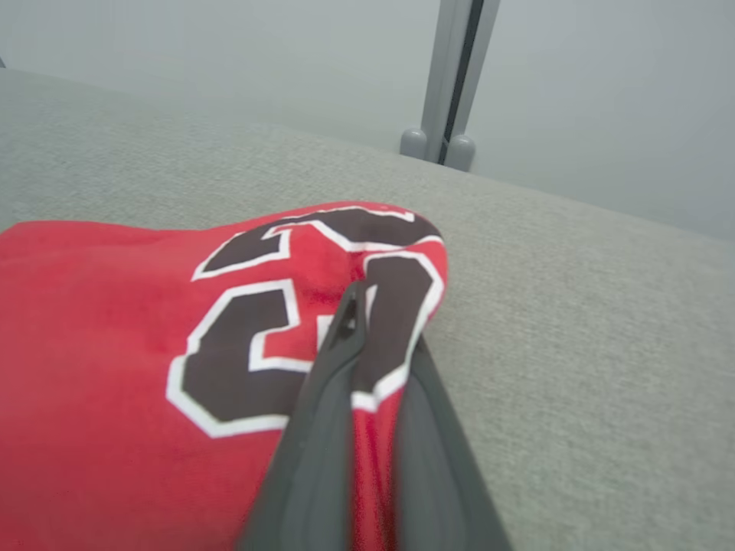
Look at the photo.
Question: What's the camera depth reading for the surface at [148, 72]? Answer in centimetres. Tell me briefly.
Answer: Maybe 65.0 cm.

Question: Looking at this photo, what's the depth of the surface at [651, 389]? Answer in centimetres. Tell me briefly.
Answer: About 15.3 cm.

Question: Find the distance between the surface at [639, 396] and the camera. Answer in centimetres. Tell me briefly.
Answer: It's roughly 15.2 cm from the lens.

Question: Depth estimate for the surface at [528, 398], please. Answer in centimetres. Tell me briefly.
Answer: I'd estimate 14.7 cm.

Question: Guess how far the surface at [704, 151] is from the lens. Answer in centimetres. Tell me briefly.
Answer: It's about 42.8 cm away.

